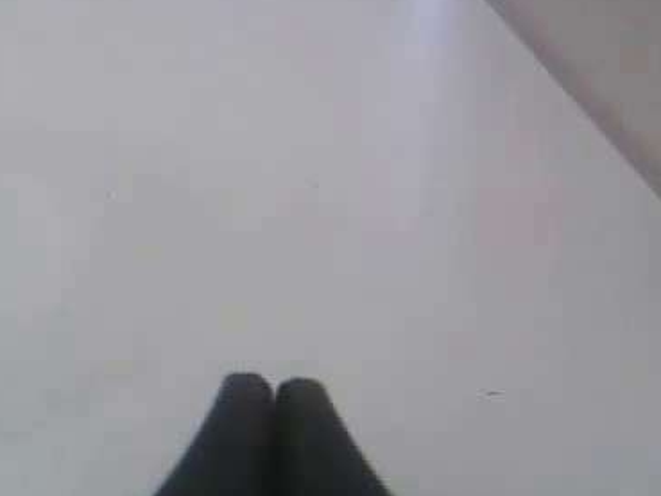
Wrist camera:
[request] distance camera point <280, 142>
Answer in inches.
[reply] roughly 18.5 inches
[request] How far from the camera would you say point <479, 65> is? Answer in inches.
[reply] roughly 21.6 inches
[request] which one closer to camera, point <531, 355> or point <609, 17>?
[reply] point <531, 355>
